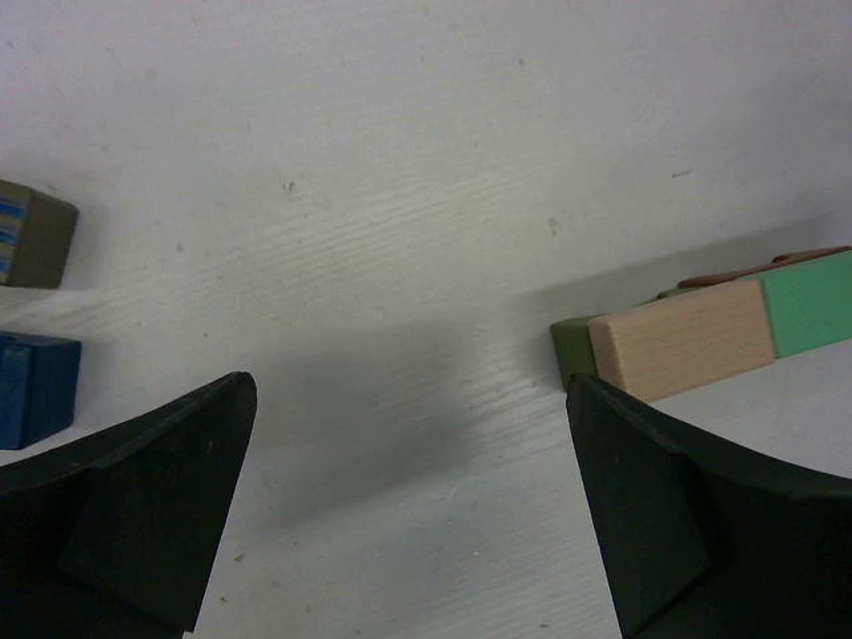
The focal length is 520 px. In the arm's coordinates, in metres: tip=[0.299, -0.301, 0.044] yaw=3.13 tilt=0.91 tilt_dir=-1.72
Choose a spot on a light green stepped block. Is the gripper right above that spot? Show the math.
Light green stepped block: pixel (808, 293)
Going straight down, the gripper lands at: (385, 394)
Offset right in the picture: about 0.146 m
Offset up in the picture: about 0.038 m
Picture right, in the arm's axes = (cos(yaw), sin(yaw)) = (cos(3.13), sin(3.13)) = (-1.000, 0.012)
Picture up, in the arm's axes = (-sin(yaw), cos(yaw)) = (-0.012, -1.000)
Move = offset right * picture right + offset up * picture up = 0.146 * (-1.000, 0.012) + 0.038 * (-0.012, -1.000) = (-0.146, -0.036) m
New position = tip + move = (0.299, -0.301) + (-0.146, -0.036) = (0.153, -0.337) m
Distance to move = sqrt((-0.146)^2 + (-0.036)^2) = 0.150 m
Lined up (within 0.02 m)? 0.150 >= 0.02, so no
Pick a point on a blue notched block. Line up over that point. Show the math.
Blue notched block: pixel (40, 366)
Going straight down, the gripper lands at: (385, 394)
Offset right in the picture: about -0.105 m
Offset up in the picture: about 0.011 m
Picture right, in the arm's axes = (cos(yaw), sin(yaw)) = (cos(3.13), sin(3.13)) = (-1.000, 0.012)
Picture up, in the arm's axes = (-sin(yaw), cos(yaw)) = (-0.012, -1.000)
Move = offset right * picture right + offset up * picture up = -0.105 * (-1.000, 0.012) + 0.011 * (-0.012, -1.000) = (0.105, -0.012) m
New position = tip + move = (0.299, -0.301) + (0.105, -0.012) = (0.404, -0.313) m
Distance to move = sqrt(0.105^2 + (-0.012)^2) = 0.106 m
Already lined up (within 0.02 m)? 0.106 >= 0.02, so no
